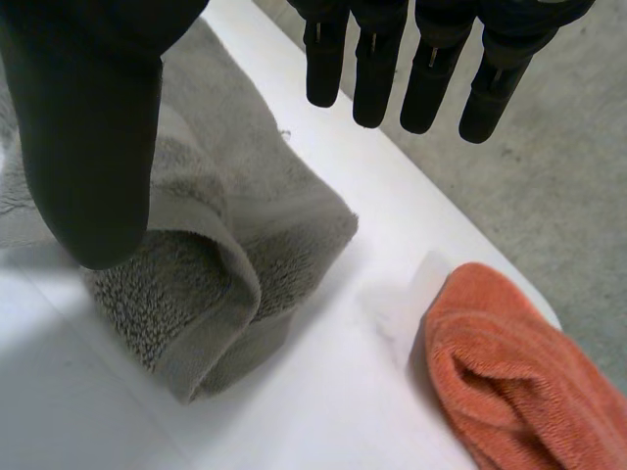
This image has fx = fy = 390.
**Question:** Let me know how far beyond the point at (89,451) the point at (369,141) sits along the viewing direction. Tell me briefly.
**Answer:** About 40.9 centimetres.

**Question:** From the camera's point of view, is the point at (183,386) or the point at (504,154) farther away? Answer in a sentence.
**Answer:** That's the point at (504,154).

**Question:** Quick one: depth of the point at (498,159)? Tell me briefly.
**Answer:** Approximately 56.1 centimetres.

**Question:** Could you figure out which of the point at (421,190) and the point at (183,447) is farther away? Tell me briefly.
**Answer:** Looks like the point at (421,190).

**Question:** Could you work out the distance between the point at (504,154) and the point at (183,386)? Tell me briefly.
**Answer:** Looks like 54.6 centimetres.

